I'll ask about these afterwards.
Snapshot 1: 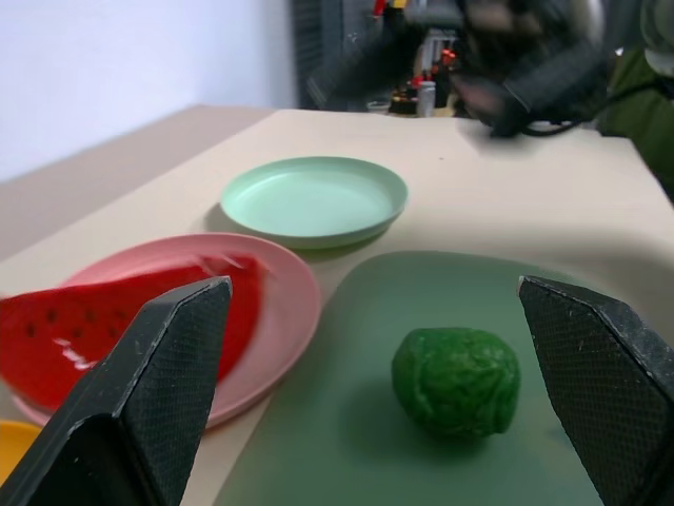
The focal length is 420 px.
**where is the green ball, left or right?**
right

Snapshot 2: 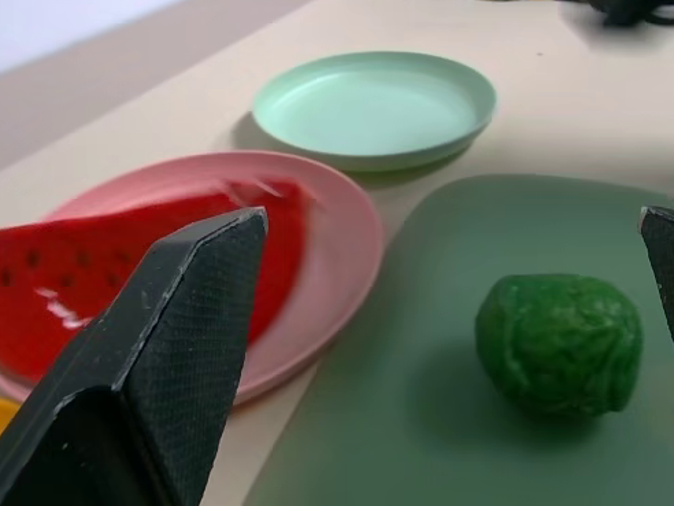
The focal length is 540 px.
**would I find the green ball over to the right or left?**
right

